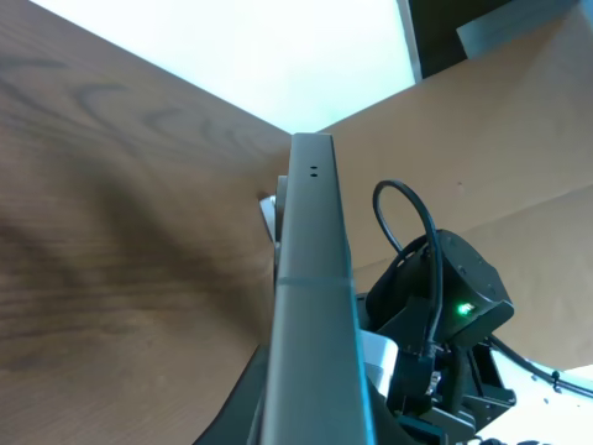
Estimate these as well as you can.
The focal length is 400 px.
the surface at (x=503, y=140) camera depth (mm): 973
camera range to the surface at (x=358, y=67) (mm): 868
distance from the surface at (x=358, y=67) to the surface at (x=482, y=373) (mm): 731
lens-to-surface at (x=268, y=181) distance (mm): 854
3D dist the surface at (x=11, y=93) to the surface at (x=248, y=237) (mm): 381
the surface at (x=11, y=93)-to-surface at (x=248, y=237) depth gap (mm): 308
